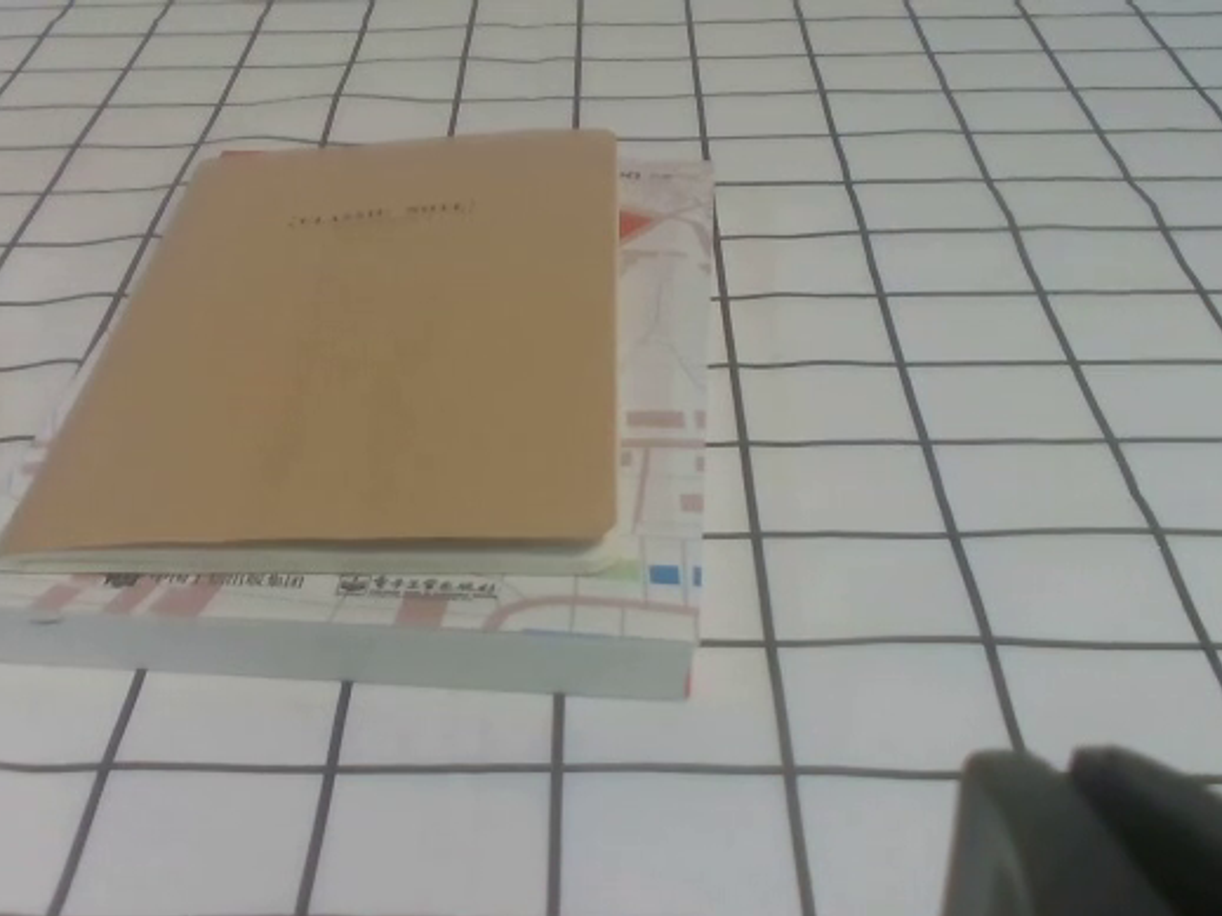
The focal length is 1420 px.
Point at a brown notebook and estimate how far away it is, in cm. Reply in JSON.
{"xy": [356, 370], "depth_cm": 37.1}
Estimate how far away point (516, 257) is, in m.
0.410
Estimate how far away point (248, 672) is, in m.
0.323
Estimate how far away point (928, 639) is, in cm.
32.4
